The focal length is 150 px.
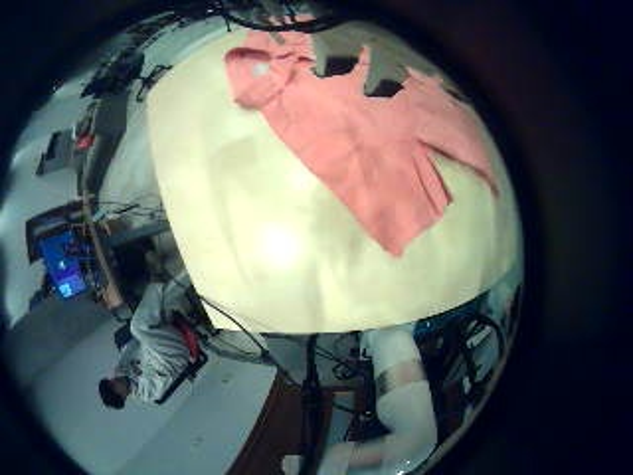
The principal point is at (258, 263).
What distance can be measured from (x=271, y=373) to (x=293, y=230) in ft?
5.603

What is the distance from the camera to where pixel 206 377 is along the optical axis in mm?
1605

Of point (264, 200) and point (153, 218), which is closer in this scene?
point (264, 200)

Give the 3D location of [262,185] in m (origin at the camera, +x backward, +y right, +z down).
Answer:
(-0.208, 0.005, -0.119)

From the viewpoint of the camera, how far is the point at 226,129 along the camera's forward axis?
0.189 metres

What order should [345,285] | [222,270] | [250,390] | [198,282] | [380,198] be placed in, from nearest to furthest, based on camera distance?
[380,198] → [345,285] → [222,270] → [198,282] → [250,390]

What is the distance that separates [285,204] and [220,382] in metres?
2.062

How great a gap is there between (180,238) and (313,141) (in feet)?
1.037

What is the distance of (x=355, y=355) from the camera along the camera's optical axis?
30.0cm

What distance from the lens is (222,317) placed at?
35.8 cm

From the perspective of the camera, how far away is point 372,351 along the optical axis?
0.713 feet

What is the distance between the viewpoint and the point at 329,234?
19.8cm

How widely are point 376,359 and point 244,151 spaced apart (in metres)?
0.423

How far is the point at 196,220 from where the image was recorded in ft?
0.912

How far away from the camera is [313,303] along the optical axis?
24.7cm

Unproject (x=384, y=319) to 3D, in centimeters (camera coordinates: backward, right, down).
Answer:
(-20.4, 22.7, 10.2)

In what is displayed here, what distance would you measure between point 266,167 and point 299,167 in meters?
0.049

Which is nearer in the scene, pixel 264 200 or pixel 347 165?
pixel 347 165

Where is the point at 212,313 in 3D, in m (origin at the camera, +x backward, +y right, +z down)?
(-0.368, -0.121, 0.133)

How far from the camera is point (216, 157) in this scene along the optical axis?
0.215m

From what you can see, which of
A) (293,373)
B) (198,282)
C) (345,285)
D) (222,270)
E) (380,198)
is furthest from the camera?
(293,373)

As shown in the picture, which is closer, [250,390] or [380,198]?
[380,198]

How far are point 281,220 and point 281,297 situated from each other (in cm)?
13.9
